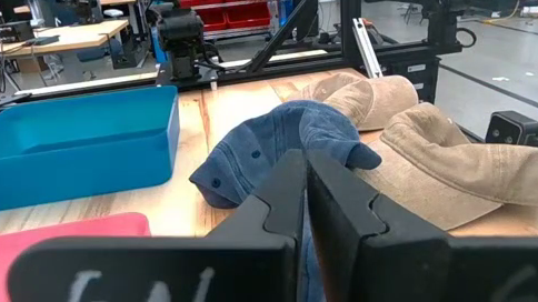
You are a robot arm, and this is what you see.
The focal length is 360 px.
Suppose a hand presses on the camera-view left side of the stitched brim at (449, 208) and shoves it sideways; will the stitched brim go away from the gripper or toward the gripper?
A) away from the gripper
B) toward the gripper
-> A
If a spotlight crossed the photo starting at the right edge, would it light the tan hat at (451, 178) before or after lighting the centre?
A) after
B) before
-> B
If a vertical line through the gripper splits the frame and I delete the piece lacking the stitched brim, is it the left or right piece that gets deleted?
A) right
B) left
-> B
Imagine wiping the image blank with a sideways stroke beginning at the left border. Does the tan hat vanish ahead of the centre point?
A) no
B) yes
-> A
